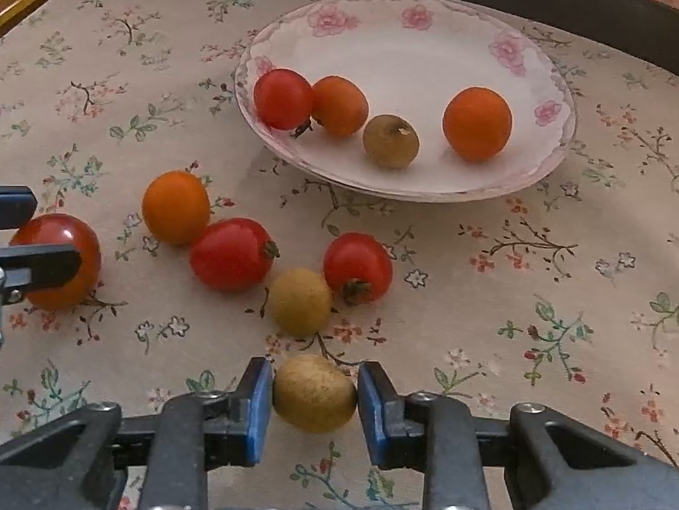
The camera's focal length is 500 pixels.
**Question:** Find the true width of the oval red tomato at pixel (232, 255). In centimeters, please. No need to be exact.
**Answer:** 3cm.

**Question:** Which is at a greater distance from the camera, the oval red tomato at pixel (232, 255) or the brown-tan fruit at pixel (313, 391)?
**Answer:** The oval red tomato.

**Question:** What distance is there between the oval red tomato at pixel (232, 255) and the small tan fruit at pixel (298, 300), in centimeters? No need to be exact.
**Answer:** 3cm.

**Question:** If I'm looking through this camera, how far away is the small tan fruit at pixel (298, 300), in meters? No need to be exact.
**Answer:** 0.19m.

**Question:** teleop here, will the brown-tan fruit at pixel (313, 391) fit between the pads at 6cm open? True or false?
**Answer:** True.

